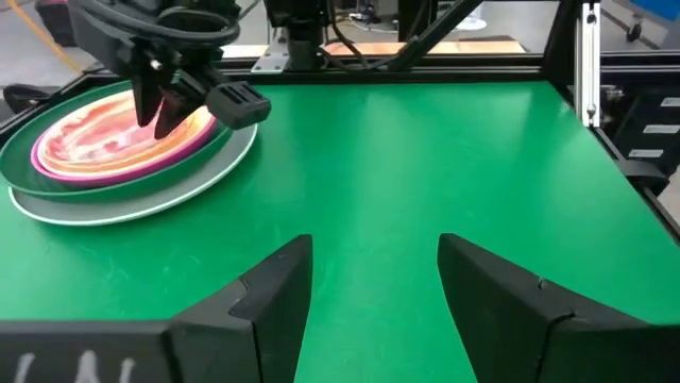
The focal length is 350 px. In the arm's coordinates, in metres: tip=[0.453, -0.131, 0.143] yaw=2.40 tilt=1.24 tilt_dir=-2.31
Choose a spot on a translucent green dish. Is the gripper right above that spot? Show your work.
Translucent green dish: at (27, 181)
Spot straight below the gripper: below the image
Error right in the image ~ -0.316 m
Error up in the image ~ 0.189 m
Image right, in the arm's axes = (cos(yaw), sin(yaw)) = (cos(2.40), sin(2.40)) = (-0.737, 0.675)
Image up, in the arm's axes = (-sin(yaw), cos(yaw)) = (-0.675, -0.737)
Move = error right * image right + error up * image up = -0.316 * (-0.737, 0.675) + 0.189 * (-0.675, -0.737) = (0.105, -0.353) m
Target = tip + move = (0.453, -0.131) + (0.105, -0.353) = (0.558, -0.484) m
Distance to move = sqrt(0.105**2 + (-0.353)**2) = 0.368 m
Lined up (within 0.02 m)? 0.368 >= 0.02, so no
